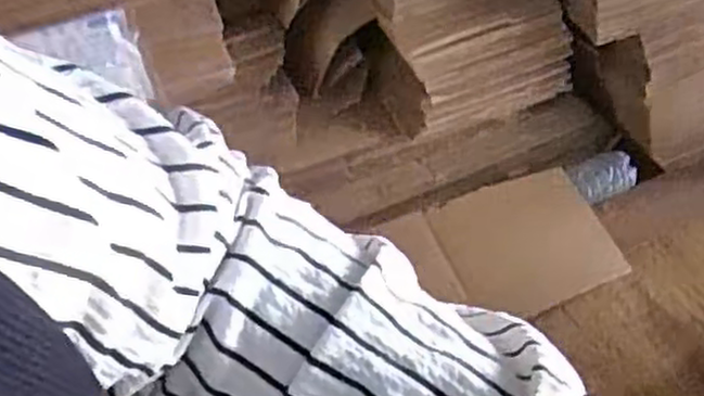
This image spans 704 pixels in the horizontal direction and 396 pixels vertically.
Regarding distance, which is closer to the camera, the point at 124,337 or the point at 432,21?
the point at 124,337

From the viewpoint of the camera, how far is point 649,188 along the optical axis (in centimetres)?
97.2

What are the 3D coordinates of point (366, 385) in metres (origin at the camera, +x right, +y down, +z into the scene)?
(0.006, 0.069, 0.301)

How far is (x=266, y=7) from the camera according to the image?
3.021 ft

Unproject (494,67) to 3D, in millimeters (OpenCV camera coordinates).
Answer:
(161, -148, 875)

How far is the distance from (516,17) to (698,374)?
42.6cm

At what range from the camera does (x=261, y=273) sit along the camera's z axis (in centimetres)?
31.6

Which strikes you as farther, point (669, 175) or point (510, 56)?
point (669, 175)

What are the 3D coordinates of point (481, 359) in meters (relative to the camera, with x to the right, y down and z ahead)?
(0.051, 0.064, 0.313)

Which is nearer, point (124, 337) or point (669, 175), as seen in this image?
point (124, 337)

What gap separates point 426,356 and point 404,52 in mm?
582

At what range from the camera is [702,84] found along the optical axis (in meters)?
0.93

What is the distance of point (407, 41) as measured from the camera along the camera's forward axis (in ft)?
2.77

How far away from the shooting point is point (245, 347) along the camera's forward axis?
1.022 ft

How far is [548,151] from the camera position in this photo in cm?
98.8

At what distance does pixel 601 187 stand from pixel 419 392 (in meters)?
0.72

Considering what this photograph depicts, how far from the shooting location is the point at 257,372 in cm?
31.2

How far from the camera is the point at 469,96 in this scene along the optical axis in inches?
35.14

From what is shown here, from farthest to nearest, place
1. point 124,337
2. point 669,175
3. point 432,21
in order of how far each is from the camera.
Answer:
point 669,175 → point 432,21 → point 124,337

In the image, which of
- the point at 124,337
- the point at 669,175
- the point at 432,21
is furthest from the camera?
the point at 669,175

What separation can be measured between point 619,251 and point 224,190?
695 mm

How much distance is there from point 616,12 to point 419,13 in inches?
8.40

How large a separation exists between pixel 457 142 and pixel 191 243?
65.5 centimetres
